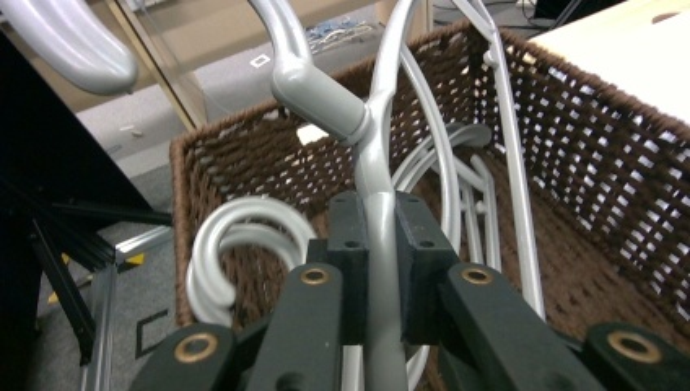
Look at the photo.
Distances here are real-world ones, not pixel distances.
What's the as-the-crow-flies distance from pixel (466, 160) to pixel (668, 35)? Round it. Spell it out. Answer: Thirty-one centimetres
dist pixel (196, 137) to pixel (301, 323)? Round it. Spell it out. Answer: Twenty-three centimetres
From where this photo was taken, how far away is pixel (466, 160)? Round it. Spell it out. Answer: Thirty-two centimetres
